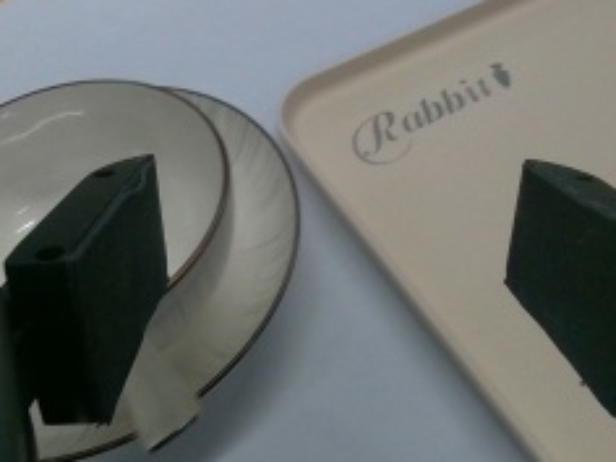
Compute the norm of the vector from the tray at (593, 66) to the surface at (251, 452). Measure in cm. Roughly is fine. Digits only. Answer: 26
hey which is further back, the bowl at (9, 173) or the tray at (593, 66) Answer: tray
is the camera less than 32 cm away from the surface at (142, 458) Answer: Yep.
